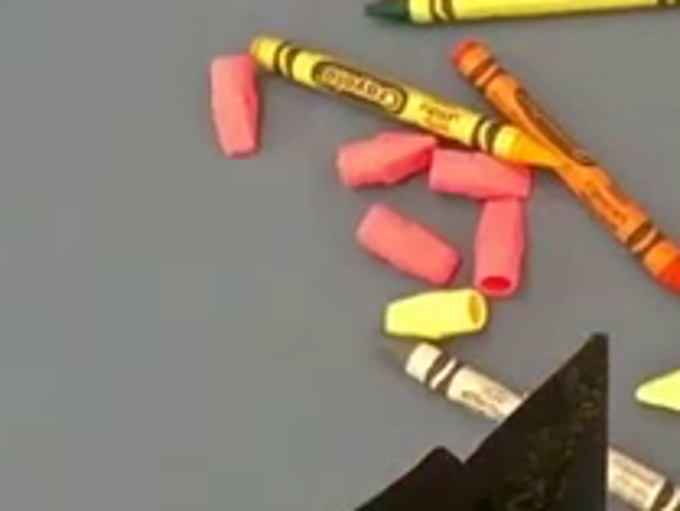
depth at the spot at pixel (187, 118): 29.8 cm
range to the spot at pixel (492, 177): 25.9 cm
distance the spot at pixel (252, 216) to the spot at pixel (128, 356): 4.6 cm
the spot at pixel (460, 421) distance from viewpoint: 25.4 cm
